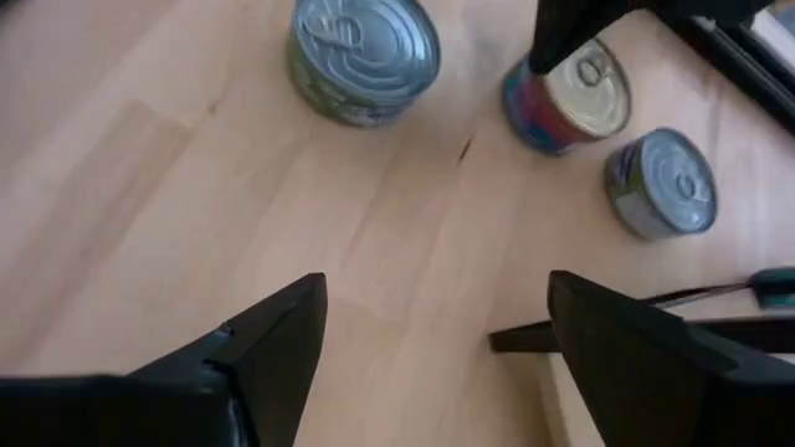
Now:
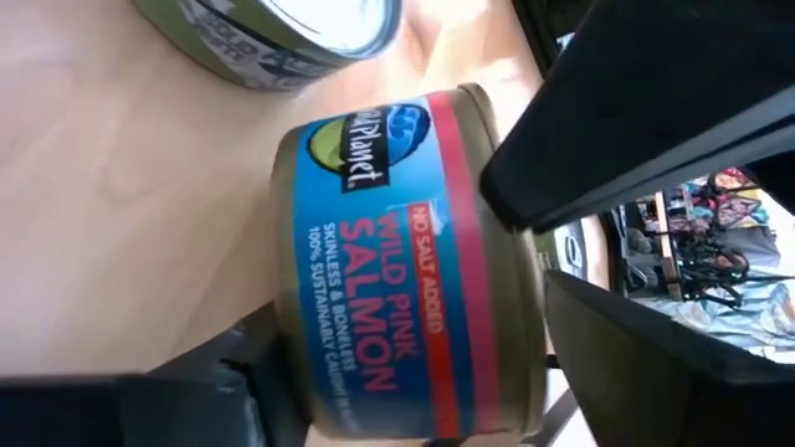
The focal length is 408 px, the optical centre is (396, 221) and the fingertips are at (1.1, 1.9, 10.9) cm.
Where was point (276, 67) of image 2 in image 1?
[374, 114]
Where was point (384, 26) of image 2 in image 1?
[432, 57]
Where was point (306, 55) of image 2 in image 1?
[383, 105]
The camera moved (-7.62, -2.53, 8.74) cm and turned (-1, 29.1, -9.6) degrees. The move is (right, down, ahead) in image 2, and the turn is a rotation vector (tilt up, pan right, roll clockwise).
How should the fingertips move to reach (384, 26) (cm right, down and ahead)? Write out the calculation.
Match in image 1: (432, 57)
Lens distortion: small
With the camera's turn undone = (432, 57) rotated by (1, -29.1, 9.6) degrees = (246, 27)
Disparity in x = 246 − 384 = -138 px
Pixels from centre = 246 − 396 = -150 px
Depth = (focal length × move right − pixels from centre × move ahead) ÷ disparity = (408 × (-7.62) − (-150) × 8.74) ÷ (-138) = (-3108.96 − (-1311)) ÷ (-138) = -1797.96 ÷ (-138) = 13.0 cm
Right of the camera = (x − centre x) × depth ÷ focal length = (384 − 396) × 13.0 ÷ 408 = -0.4 cm
Down from the camera = (y − centre y) × depth ÷ focal length = (26 − 221) × 13.0 ÷ 408 = -6.2 cm
From the fingertips = (right, down, depth) − fingertips = (-0.4, -6.2, 13.0) − (1.1, 1.9, 10.9) = (-1.5, -8.1, 2.1) cm
Between the fingers? no
